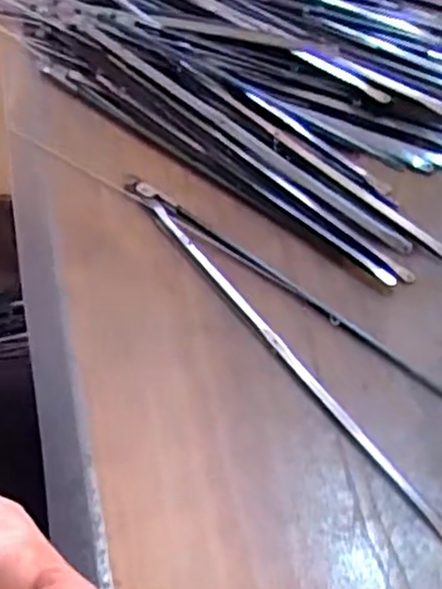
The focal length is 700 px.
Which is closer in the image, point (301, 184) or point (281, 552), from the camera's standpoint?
point (281, 552)

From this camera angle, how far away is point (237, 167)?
0.946ft

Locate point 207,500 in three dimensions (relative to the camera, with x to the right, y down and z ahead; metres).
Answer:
(-0.004, 0.067, 0.224)

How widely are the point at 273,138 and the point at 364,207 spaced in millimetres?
47

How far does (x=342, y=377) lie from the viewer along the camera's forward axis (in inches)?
9.57

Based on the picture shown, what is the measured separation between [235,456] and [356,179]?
12.4 centimetres

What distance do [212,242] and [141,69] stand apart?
0.286ft

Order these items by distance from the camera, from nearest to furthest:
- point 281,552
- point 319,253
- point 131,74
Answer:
point 281,552 → point 319,253 → point 131,74

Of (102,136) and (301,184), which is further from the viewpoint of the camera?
(102,136)

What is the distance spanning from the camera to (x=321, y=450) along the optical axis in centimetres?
22.6

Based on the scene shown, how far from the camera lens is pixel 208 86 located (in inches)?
12.10

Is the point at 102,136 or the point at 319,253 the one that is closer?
the point at 319,253

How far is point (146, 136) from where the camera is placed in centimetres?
31.2

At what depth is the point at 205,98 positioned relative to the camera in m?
0.303

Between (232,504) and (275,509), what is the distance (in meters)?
0.014

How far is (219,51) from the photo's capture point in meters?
0.317

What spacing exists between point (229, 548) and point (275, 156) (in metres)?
0.154

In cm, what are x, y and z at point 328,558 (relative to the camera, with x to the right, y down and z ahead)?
(3.3, 8.2, 20.6)

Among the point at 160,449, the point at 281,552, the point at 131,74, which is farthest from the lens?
the point at 131,74

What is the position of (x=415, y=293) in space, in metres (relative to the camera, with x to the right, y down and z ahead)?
(0.073, -0.001, 0.259)

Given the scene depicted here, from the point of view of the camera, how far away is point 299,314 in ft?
0.840

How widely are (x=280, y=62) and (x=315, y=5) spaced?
4.7cm

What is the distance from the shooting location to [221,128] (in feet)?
0.971
